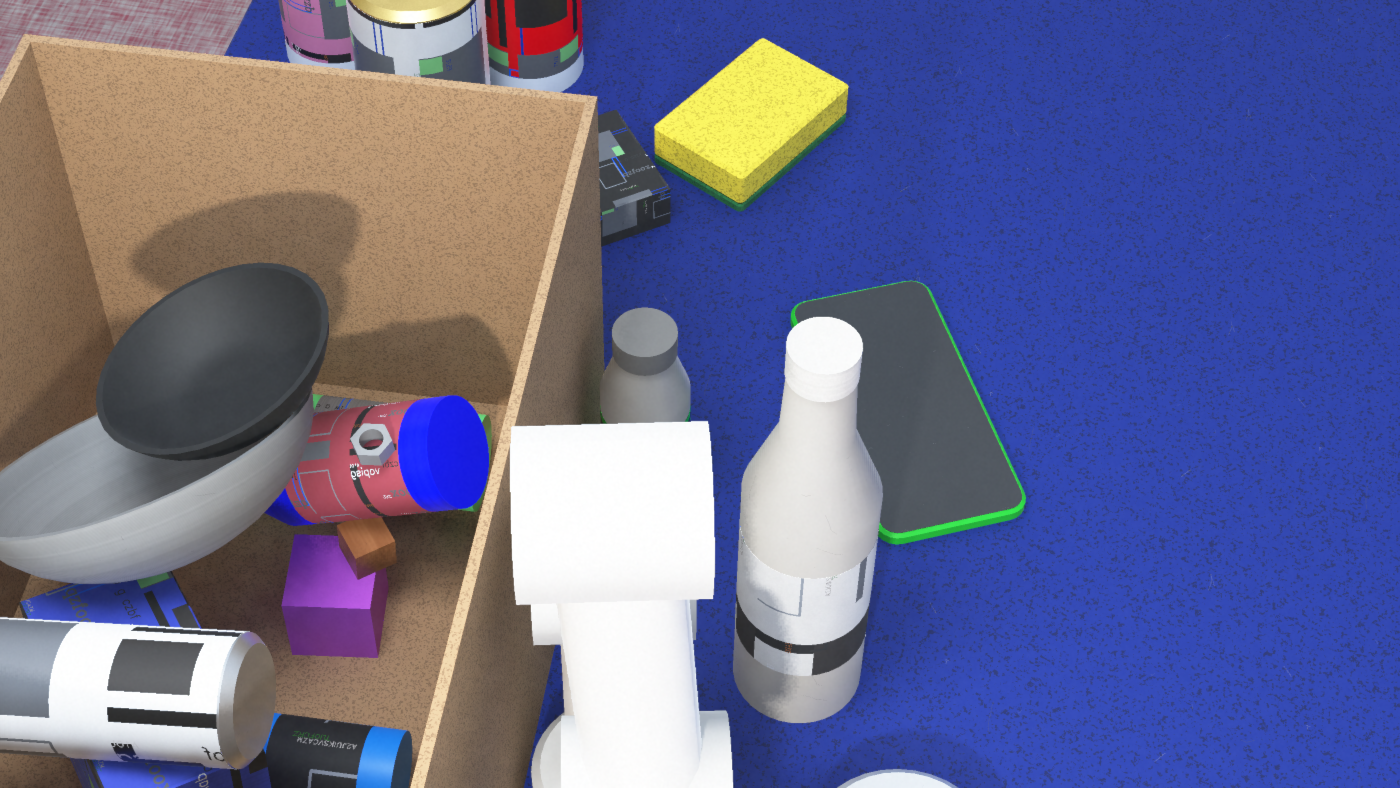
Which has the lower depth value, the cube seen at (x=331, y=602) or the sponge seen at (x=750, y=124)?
the cube
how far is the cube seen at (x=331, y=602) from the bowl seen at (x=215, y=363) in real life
12.7 centimeters
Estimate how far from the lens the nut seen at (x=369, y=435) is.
100.0 centimeters
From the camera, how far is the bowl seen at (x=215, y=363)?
99.4 centimeters
